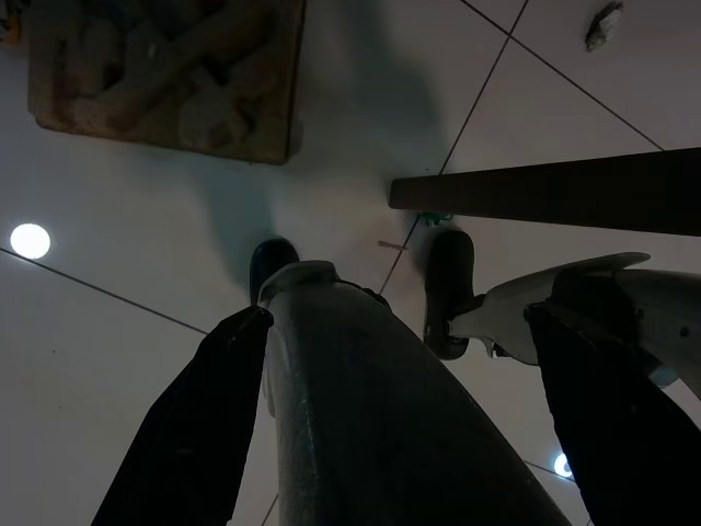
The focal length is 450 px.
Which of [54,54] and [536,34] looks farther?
[536,34]

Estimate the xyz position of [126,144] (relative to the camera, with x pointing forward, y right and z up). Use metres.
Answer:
(0.521, -0.268, 0.140)

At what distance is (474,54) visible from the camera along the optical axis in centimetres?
60.0

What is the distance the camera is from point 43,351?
54.7 centimetres

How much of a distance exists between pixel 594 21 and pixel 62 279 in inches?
31.68

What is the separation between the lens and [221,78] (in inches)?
19.17

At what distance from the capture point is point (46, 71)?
18.05 inches

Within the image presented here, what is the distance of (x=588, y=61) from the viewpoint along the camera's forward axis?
0.659 m

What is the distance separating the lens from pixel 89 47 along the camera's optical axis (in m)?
0.457

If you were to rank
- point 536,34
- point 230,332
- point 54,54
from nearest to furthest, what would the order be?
point 230,332 < point 54,54 < point 536,34

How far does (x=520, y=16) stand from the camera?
0.614m

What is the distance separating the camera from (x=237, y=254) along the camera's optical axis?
22.61 inches

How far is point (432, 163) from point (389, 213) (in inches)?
3.55

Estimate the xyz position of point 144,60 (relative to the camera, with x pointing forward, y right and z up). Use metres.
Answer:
(0.467, -0.222, 0.214)

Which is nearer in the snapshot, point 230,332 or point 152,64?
point 230,332

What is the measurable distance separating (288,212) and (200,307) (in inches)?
6.59

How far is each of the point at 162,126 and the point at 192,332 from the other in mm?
257

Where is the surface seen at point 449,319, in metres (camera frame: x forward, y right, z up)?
(0.564, 0.120, -0.071)

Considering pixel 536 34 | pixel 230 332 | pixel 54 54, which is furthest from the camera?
pixel 536 34

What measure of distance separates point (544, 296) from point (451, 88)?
37.0 centimetres

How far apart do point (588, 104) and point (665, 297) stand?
0.473 metres

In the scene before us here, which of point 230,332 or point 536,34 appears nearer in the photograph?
point 230,332

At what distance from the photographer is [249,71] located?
49.2 cm
